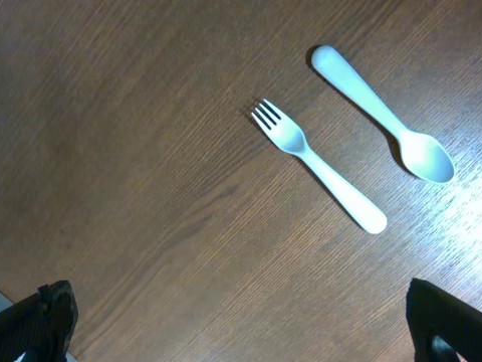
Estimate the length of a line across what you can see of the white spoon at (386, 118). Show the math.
Real span ≈ 16.1 cm
Edge pixels: (316, 48), (448, 180)
Span in the image = √((448 - 316)² + (180 - 48)²) = 187 px
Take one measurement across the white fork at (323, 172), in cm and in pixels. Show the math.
Real span ≈ 16.0 cm
Edge pixels: (257, 106), (381, 230)
Span in the image = √((381 - 257)² + (230 - 106)²) = 175 px
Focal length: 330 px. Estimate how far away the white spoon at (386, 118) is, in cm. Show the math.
Distance = focal length × real span / span in the image = 330 × 16.1 / 187 = 28.4 cm
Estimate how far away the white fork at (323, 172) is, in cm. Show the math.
Distance = focal length × real span / span in the image = 330 × 16.0 / 175 = 30.2 cm
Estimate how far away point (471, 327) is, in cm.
7.0
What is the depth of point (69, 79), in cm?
30.5
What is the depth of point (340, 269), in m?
0.313
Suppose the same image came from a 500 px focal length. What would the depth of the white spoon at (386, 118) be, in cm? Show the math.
Distance = focal length × real span / span in the image = 500 × 16.1 / 187 = 43.0 cm
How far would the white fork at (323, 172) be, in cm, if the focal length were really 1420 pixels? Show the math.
Distance = focal length × real span / span in the image = 1420 × 16.0 / 175 = 129.8 cm
